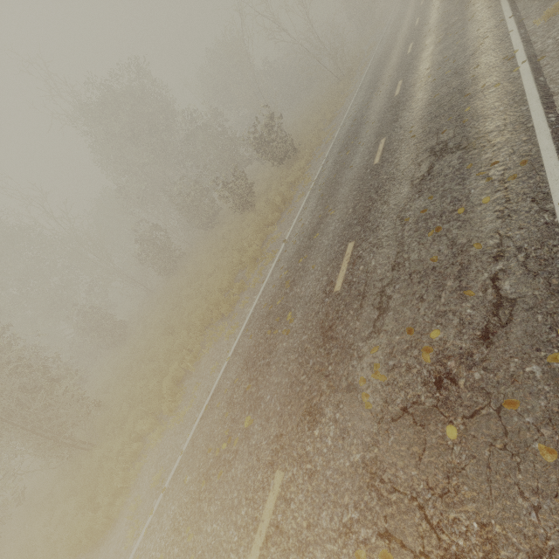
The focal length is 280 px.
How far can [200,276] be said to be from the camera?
55.3ft

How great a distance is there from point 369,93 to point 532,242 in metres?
14.7

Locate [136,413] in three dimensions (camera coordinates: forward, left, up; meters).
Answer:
(11.01, 5.62, -5.28)

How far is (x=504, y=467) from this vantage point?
104 inches

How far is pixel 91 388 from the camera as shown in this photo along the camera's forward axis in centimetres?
1939

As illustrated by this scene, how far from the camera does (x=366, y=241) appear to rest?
6.48m

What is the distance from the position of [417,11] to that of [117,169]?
26992 mm

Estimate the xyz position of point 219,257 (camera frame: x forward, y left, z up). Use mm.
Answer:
(16359, 3502, 1304)

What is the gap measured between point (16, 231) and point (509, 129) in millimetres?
31458

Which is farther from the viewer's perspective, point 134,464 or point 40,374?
point 40,374

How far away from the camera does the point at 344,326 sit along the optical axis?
5.27 metres

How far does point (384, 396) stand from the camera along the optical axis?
12.7ft

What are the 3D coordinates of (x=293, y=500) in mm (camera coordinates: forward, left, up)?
(3873, -200, -3056)

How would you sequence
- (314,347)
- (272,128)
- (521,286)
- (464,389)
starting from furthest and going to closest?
(272,128) > (314,347) > (521,286) > (464,389)

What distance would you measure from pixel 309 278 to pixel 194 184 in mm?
18461

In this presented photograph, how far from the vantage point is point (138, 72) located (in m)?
23.1

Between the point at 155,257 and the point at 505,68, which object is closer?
the point at 505,68

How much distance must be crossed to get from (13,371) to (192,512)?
1166cm

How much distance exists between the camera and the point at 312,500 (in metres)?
3.70

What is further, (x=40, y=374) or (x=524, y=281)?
(x=40, y=374)

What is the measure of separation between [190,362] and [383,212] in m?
7.99

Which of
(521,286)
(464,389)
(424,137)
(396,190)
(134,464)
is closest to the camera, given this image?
(464,389)

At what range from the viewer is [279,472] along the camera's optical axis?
4297mm
